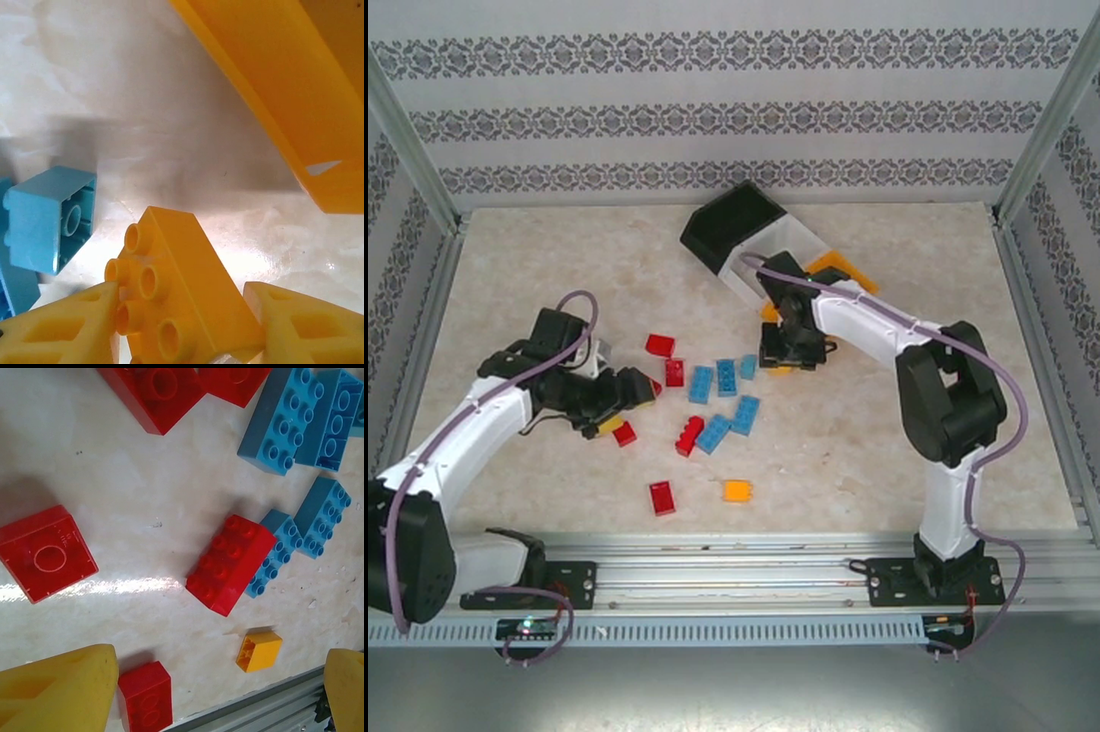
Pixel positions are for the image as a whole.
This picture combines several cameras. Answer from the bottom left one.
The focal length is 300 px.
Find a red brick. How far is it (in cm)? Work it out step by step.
Location: (231, 563)
Opposite edges: (202, 603), (256, 523)
Apparent span = √((256 - 202)² + (603 - 523)²) = 97 px
Actual span ≈ 6.3 cm
Distance = focal length × actual span / apparent span = 300 × 6.3 / 97 = 19.5 cm
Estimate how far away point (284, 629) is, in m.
0.31
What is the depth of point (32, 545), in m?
0.12
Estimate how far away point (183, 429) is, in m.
0.17
